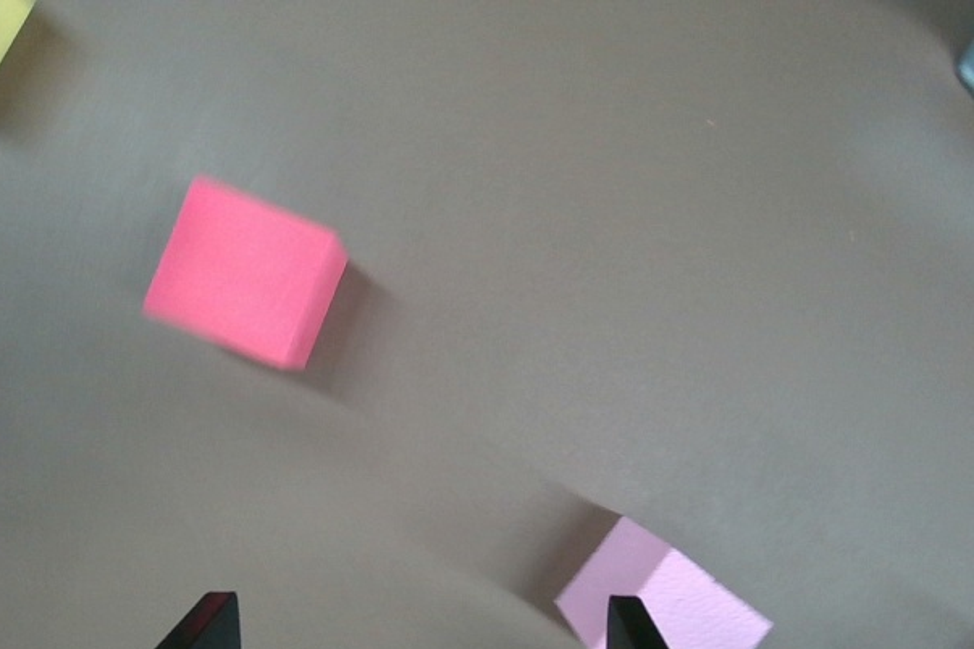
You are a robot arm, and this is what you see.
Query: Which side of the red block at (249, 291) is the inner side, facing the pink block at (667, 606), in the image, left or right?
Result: right
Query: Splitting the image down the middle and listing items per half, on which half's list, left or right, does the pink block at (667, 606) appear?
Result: right
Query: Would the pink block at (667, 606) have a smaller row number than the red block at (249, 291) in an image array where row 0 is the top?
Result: no
